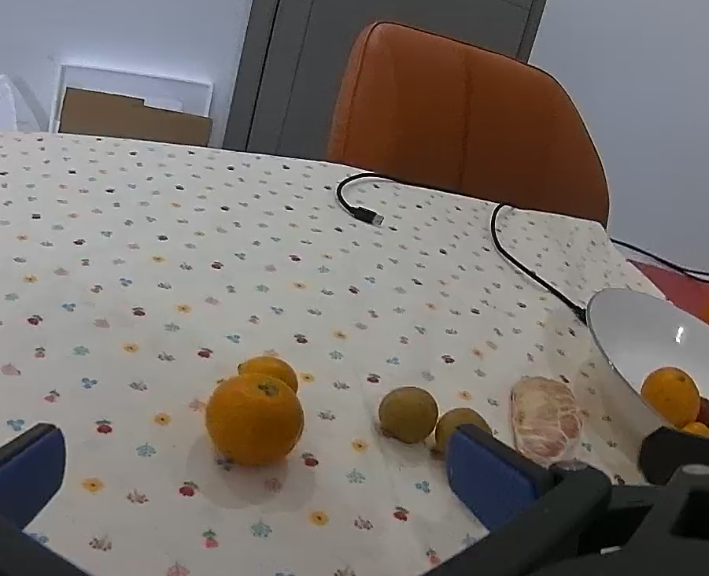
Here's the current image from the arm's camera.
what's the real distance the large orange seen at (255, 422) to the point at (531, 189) 0.669m
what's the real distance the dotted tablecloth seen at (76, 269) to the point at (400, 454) 0.200m
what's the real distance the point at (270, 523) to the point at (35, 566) 0.154m
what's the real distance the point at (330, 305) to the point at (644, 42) 1.284m
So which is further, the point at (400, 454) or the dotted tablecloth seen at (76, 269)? the dotted tablecloth seen at (76, 269)
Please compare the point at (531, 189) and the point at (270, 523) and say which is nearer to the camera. the point at (270, 523)
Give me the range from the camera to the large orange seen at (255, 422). 0.212m
